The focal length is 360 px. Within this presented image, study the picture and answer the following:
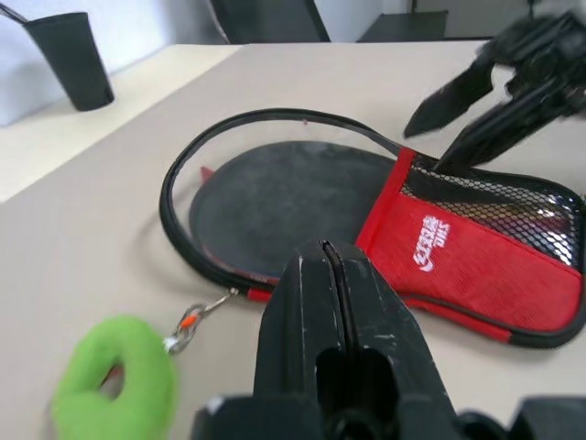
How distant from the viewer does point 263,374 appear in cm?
6.2

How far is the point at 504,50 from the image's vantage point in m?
0.226

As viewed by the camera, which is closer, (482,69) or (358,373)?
(358,373)

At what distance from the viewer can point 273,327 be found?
0.068 metres

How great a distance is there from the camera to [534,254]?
205 mm

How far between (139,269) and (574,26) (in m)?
0.315

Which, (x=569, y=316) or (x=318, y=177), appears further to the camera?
(x=318, y=177)

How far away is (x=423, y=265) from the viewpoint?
8.16 inches

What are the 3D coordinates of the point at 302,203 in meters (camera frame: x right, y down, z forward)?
(0.006, -0.014, 0.264)

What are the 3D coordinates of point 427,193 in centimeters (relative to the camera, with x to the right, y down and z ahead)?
(9.0, -2.0, 24.4)

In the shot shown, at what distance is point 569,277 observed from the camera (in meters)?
0.197

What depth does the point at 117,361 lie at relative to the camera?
18.7 cm

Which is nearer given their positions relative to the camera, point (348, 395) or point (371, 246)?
point (348, 395)

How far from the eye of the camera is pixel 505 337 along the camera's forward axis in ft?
0.608

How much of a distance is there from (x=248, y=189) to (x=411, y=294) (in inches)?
5.73
